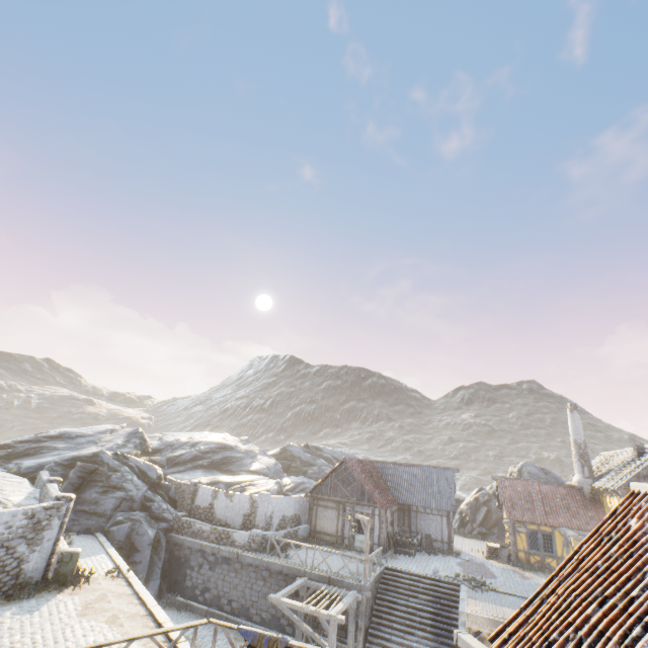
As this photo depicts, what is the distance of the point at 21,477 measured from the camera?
21.7 m

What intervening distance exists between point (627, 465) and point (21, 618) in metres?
33.2

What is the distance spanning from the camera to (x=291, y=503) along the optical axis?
23.8 meters

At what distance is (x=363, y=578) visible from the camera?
55.5 ft

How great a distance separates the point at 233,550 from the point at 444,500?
16.5 metres

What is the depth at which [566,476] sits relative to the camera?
72062mm

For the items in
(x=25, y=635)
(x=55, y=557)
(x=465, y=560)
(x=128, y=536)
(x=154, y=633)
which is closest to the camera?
(x=154, y=633)

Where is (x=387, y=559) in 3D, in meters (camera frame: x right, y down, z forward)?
(4.02, 14.95, 20.58)

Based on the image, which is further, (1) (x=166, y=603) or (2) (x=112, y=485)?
(2) (x=112, y=485)

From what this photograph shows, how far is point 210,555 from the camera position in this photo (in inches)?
808

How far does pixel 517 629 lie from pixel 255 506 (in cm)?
1905

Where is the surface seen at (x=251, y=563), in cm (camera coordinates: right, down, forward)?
(-434, 1434, 1941)

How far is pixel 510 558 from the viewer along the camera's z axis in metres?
24.1

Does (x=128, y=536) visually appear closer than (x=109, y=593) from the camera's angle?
No

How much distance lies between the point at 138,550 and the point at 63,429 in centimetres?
1740

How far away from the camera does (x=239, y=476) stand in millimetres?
32531

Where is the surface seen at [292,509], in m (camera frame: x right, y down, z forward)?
(-2.35, 13.66, 23.83)

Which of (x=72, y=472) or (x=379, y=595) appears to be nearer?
(x=379, y=595)

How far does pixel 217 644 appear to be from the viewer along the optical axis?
1620 cm

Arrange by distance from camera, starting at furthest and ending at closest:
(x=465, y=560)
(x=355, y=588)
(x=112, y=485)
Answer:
1. (x=465, y=560)
2. (x=112, y=485)
3. (x=355, y=588)

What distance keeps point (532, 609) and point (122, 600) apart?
566 inches

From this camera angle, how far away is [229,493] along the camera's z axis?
75.0ft

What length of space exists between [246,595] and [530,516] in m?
20.6
